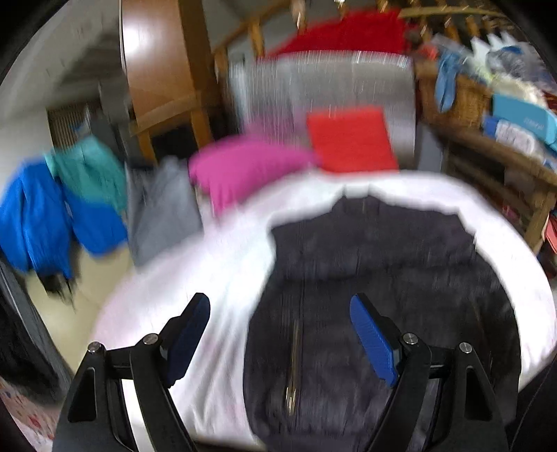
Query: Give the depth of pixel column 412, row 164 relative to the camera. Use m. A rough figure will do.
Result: around 1.00 meters
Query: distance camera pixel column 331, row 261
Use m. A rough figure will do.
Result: around 0.40 meters
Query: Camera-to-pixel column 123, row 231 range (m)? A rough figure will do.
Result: around 0.56 meters
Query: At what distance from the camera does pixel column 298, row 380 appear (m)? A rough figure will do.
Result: around 0.25 meters
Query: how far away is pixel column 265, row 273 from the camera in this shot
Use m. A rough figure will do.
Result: around 0.46 meters
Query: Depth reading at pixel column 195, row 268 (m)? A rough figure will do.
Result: around 0.52 meters
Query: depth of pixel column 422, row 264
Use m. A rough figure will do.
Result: around 0.35 meters
